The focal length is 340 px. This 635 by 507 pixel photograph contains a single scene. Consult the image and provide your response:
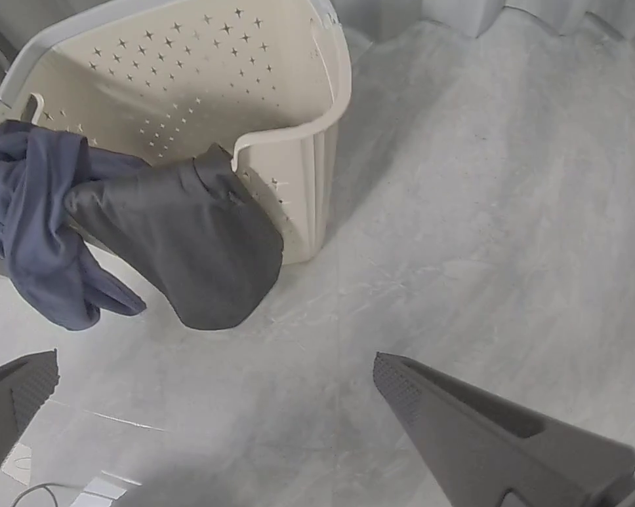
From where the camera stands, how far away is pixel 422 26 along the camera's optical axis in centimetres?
69.1

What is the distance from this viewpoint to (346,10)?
638 millimetres

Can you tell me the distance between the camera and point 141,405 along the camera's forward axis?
48.5cm

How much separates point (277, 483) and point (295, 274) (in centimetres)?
31.3

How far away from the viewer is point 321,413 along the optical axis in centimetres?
48.9

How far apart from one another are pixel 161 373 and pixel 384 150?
532 mm

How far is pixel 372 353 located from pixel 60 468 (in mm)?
556

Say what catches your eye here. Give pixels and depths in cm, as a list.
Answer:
- black garment (184, 244): 27.7 cm
- navy garment (28, 208): 21.4 cm

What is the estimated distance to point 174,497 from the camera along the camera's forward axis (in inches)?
17.54

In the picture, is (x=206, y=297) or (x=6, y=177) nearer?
(x=6, y=177)

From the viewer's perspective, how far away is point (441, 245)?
55.5cm

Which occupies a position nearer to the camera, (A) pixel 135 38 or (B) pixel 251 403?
(A) pixel 135 38

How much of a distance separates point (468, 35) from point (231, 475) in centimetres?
93.6

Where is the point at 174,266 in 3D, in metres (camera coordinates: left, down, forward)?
(0.133, 0.016, 0.308)

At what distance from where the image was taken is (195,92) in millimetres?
448

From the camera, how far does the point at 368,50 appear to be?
0.680m

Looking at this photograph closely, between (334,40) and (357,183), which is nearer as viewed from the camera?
(334,40)

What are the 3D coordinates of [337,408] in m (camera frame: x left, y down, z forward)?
(-0.037, 0.221, 0.491)
